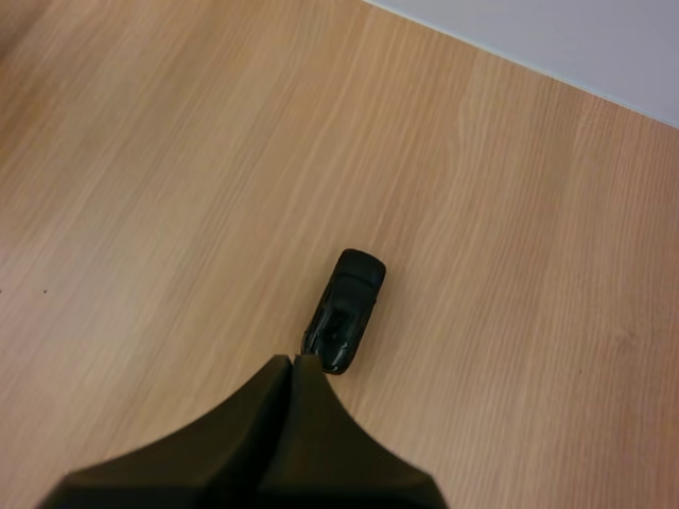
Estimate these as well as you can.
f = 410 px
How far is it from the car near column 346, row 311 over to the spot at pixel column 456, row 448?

3.8 inches

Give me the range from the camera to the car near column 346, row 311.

8.3 inches

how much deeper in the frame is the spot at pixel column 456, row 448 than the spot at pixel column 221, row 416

5.6 inches

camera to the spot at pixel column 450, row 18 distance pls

11.0 inches

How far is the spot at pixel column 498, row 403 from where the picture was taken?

9.0 inches

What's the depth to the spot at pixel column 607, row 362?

9.6 inches

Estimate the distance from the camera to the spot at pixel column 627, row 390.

9.4 inches

